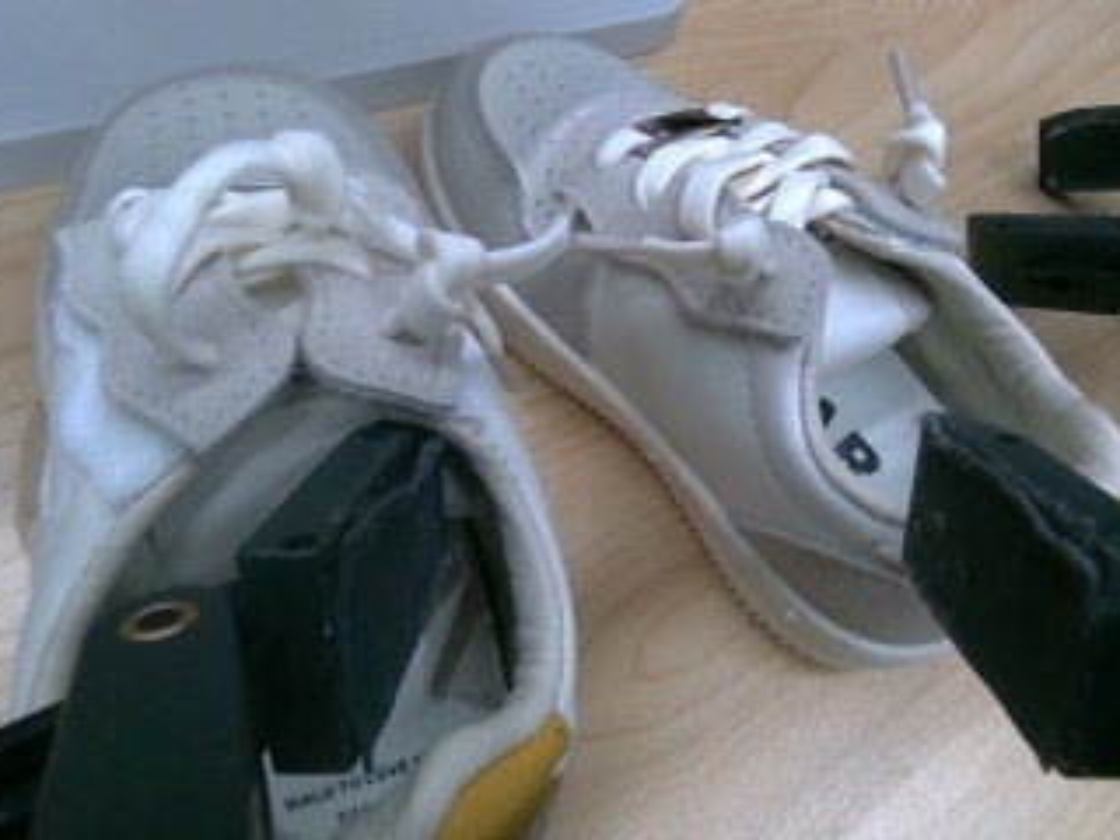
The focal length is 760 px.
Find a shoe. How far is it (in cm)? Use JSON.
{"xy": [761, 316], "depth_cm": 11.7}
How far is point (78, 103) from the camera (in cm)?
16.4
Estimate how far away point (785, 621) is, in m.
0.15
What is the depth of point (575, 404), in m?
0.17
